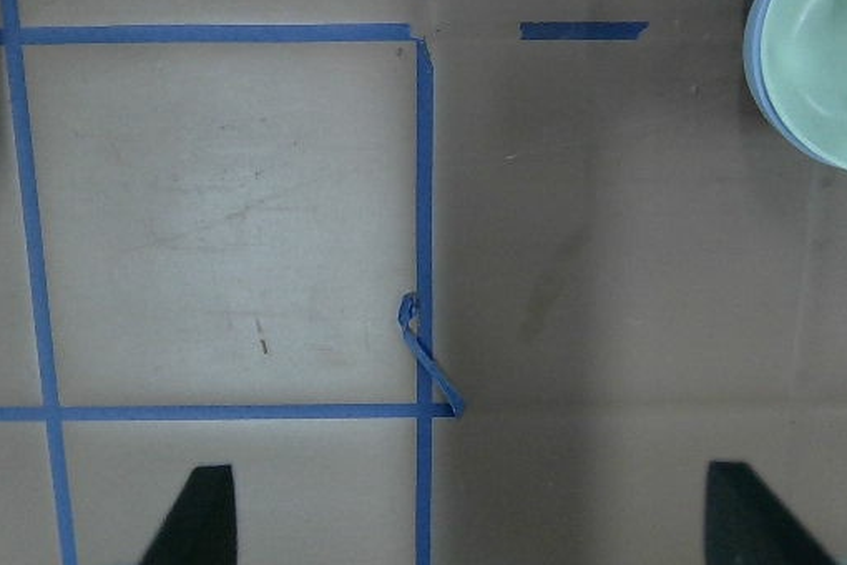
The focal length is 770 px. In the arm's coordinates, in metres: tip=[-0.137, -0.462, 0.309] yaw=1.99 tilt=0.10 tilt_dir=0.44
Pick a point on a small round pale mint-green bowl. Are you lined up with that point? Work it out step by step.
Small round pale mint-green bowl: at (844, 25)
Where the gripper would land: (433, 187)
Offset right in the image: about 0.236 m
Offset up in the image: about 0.094 m
Image right, in the arm's axes = (cos(yaw), sin(yaw)) = (cos(1.99), sin(1.99)) = (-0.407, 0.913)
Image up, in the arm's axes = (-sin(yaw), cos(yaw)) = (-0.913, -0.407)
Move = offset right * image right + offset up * image up = 0.236 * (-0.407, 0.913) + 0.094 * (-0.913, -0.407) = (-0.182, 0.177) m
New position = tip + move = (-0.137, -0.462) + (-0.182, 0.177) = (-0.319, -0.285) m
Distance to move = sqrt((-0.182)^2 + 0.177^2) = 0.254 m
Lined up (within 0.02 m)? 0.254 >= 0.02, so no
